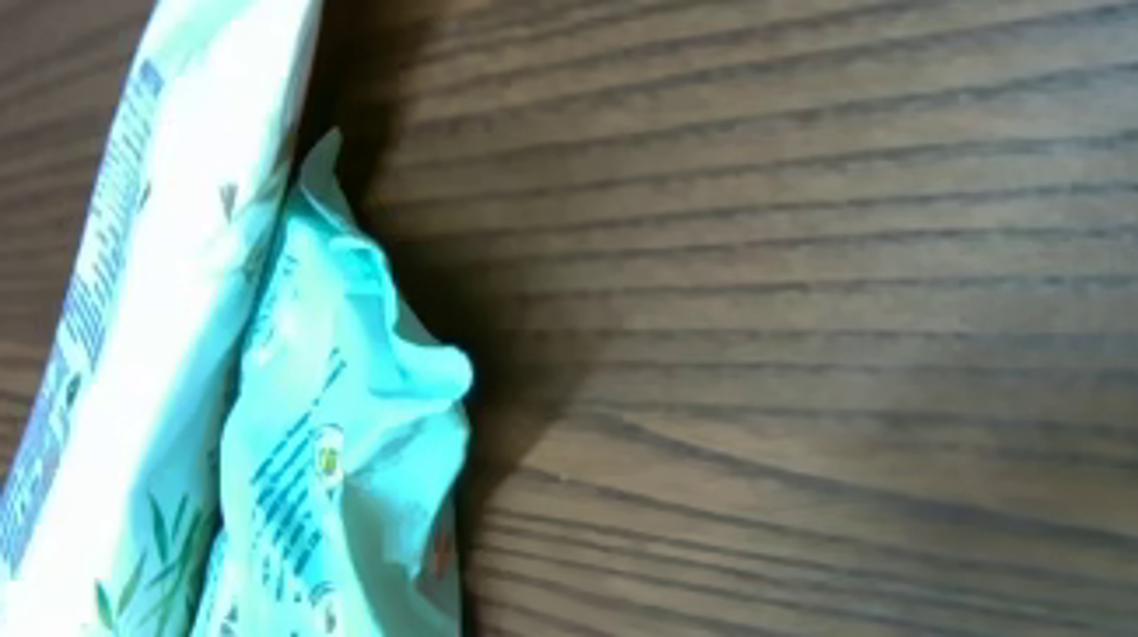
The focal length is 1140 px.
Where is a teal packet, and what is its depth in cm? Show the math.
Position in the image: (327, 621)
Edges: (220, 488), (449, 523)
Size in pixels = sqrt((449 - 220)^2 + (523 - 488)^2) = 232 px
True size ≈ 4.4 cm
Distance from the camera = focal length * true size / size in pixels = 1140 * 4.4 / 232 = 21.6 cm
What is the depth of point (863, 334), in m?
0.196
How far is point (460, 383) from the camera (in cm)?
18.6
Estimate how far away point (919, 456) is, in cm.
19.5
